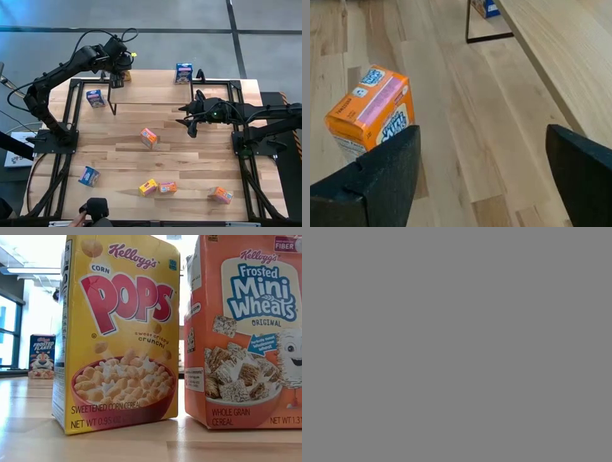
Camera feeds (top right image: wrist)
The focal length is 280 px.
The approach depth from the fingertips to the orange cereal box seen at (370, 108) is about 121 millimetres.
The sideways correction needed to align the end effector with the orange cereal box seen at (370, 108) is 88 millimetres left.
